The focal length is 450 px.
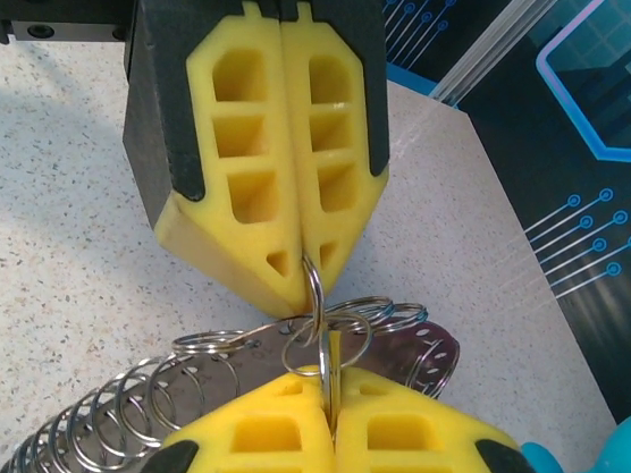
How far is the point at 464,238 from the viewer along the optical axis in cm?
57.6

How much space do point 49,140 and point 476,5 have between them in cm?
66.1

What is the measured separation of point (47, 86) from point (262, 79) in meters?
0.373

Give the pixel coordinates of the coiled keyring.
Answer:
(89, 432)

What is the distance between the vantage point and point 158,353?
0.307 meters

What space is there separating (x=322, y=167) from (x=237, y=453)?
0.060 meters

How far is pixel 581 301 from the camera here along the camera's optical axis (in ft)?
1.915

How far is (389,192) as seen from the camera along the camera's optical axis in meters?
0.547

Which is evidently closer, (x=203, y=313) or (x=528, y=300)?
(x=203, y=313)

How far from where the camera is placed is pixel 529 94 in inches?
27.58

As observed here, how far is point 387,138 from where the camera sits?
0.350ft

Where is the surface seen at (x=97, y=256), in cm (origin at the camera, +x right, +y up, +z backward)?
(-15.6, -1.5, -32.2)

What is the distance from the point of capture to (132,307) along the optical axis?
1.033ft

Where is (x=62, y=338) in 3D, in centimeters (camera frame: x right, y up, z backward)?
(-15.8, -6.4, -28.3)

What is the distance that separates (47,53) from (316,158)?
16.16 inches

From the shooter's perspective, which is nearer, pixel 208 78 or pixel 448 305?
pixel 208 78

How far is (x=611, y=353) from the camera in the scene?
0.544 metres

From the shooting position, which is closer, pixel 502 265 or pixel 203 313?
pixel 203 313
